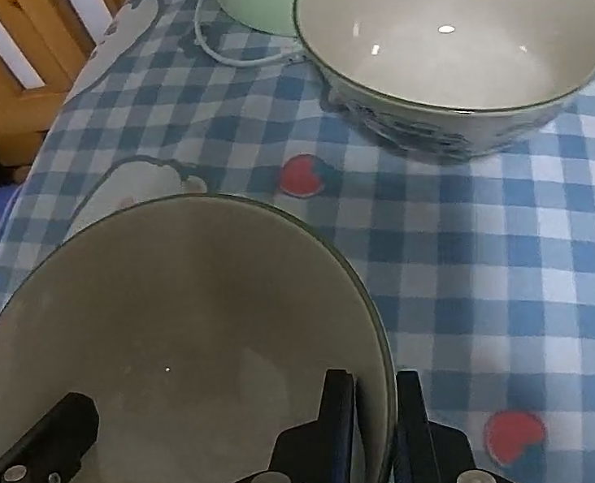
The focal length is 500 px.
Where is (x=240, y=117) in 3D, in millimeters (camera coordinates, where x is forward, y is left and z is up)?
(254, 31, 64)

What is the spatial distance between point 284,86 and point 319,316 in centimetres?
16.4

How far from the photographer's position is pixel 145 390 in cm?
16.4

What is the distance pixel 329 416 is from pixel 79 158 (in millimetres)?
228

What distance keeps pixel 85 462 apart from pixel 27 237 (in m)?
0.147

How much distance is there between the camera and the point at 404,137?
183mm

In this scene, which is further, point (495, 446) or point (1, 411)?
point (495, 446)

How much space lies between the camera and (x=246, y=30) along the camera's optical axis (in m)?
0.289

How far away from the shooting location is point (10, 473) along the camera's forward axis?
0.340 feet

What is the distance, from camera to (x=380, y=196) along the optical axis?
217 millimetres

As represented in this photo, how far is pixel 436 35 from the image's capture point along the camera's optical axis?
0.217 metres

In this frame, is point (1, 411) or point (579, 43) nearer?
point (1, 411)

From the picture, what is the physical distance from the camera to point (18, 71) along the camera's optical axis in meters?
0.590

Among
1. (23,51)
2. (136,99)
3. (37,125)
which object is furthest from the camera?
(37,125)

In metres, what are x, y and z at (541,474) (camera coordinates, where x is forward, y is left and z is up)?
(0.151, -0.086, -0.085)

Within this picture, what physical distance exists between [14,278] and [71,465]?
14.2 centimetres

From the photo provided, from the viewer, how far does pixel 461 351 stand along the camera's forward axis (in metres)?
0.179
